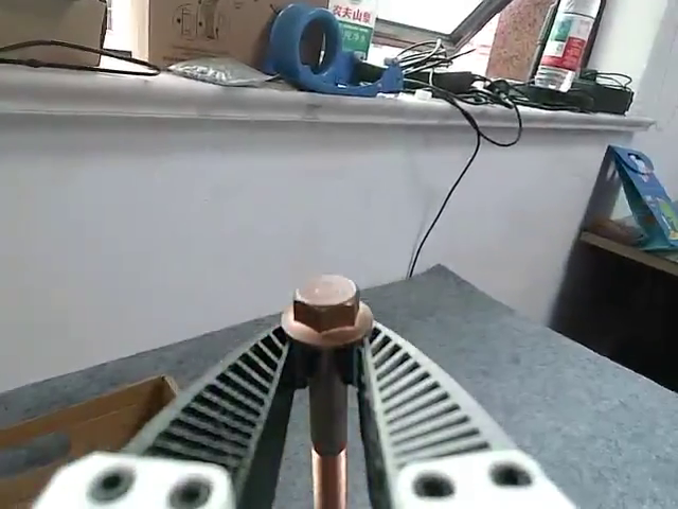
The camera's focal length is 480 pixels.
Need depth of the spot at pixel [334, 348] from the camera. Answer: The spot at pixel [334, 348] is at a depth of 11.2 cm.
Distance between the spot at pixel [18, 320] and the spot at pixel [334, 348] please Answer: The distance separating the spot at pixel [18, 320] and the spot at pixel [334, 348] is roughly 40.8 cm.
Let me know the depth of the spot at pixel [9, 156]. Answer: Looking through the camera, the spot at pixel [9, 156] is about 36.5 cm away.
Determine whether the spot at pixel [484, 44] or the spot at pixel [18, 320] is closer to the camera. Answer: Comparing how far the spot at pixel [484, 44] and the spot at pixel [18, 320] are from the camera, the nearer is the spot at pixel [18, 320].
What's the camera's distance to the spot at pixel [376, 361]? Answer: Relative to the camera, the spot at pixel [376, 361] sits at a depth of 10.5 cm.
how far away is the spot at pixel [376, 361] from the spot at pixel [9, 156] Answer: The distance separating the spot at pixel [9, 156] and the spot at pixel [376, 361] is roughly 38.0 cm.
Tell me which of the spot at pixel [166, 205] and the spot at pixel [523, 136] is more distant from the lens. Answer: Of the spot at pixel [166, 205] and the spot at pixel [523, 136], the one sitting further away is the spot at pixel [523, 136].
